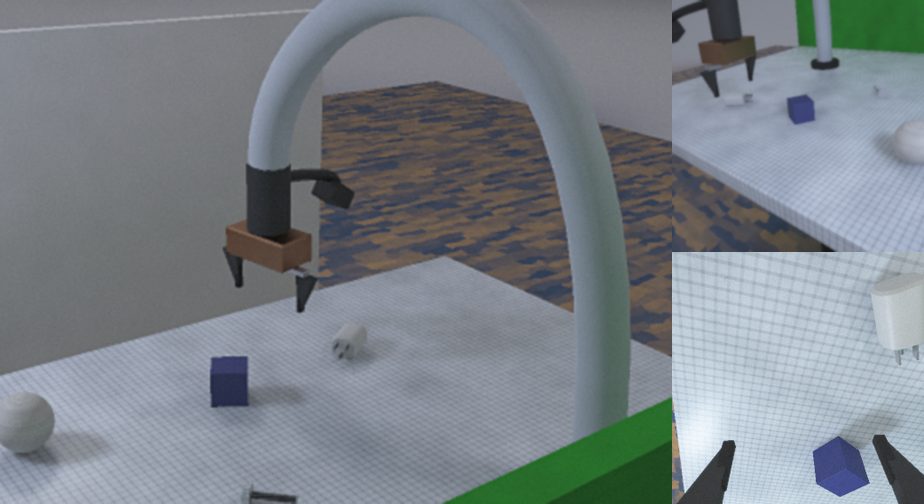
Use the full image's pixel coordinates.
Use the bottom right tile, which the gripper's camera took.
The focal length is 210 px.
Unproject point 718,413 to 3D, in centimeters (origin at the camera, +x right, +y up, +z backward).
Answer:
(-8.2, -3.7, -21.1)

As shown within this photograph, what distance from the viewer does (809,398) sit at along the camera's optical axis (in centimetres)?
20.3

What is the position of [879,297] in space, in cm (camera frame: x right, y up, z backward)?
(5.1, 5.0, -12.8)

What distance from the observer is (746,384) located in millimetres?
190

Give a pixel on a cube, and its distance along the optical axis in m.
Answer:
(839, 468), 0.211 m

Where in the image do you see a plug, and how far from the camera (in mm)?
[902,312], 129 mm

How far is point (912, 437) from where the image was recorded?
0.793ft

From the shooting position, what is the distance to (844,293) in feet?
0.481

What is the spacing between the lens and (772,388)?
0.636ft

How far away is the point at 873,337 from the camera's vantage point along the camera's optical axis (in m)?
0.168

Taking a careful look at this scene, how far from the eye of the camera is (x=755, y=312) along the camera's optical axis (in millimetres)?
152

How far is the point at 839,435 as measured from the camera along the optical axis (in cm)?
23.7
